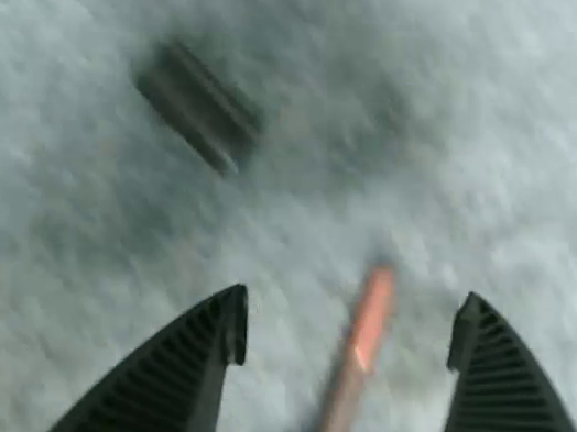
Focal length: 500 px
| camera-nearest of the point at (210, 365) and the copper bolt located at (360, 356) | point at (210, 365) |
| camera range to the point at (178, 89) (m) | 0.14 |
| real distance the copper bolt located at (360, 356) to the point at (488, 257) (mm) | 54 |
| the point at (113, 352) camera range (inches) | 6 |
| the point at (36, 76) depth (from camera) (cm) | 14 |
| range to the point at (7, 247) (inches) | 6 |
